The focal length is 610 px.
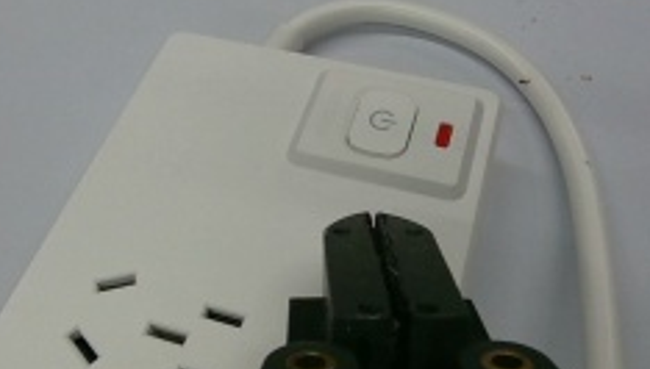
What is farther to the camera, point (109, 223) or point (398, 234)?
point (109, 223)

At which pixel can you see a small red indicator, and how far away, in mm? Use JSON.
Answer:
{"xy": [448, 137], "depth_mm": 134}

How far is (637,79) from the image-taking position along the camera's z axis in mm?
177

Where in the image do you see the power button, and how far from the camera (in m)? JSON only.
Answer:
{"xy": [379, 123], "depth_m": 0.137}

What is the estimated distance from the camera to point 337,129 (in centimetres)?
13.8

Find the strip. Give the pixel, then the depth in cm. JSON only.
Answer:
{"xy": [193, 173], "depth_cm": 13.3}

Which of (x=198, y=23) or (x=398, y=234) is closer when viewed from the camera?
(x=398, y=234)

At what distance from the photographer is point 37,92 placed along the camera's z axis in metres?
0.182

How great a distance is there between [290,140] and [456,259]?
47 mm

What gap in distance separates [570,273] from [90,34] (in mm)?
160

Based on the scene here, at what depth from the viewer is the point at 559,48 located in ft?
0.607

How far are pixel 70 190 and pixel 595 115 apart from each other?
0.477 feet

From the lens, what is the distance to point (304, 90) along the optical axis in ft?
0.477

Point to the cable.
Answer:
(570, 173)

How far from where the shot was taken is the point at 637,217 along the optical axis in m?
0.151

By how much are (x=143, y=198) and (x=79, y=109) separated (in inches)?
2.48

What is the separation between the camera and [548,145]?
0.541 ft

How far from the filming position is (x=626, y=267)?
0.469 feet

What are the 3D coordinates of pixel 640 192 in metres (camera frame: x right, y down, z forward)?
(0.081, 0.002, 0.155)

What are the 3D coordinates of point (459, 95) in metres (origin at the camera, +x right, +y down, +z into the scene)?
(0.031, -0.020, 0.141)

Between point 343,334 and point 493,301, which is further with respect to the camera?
point 493,301
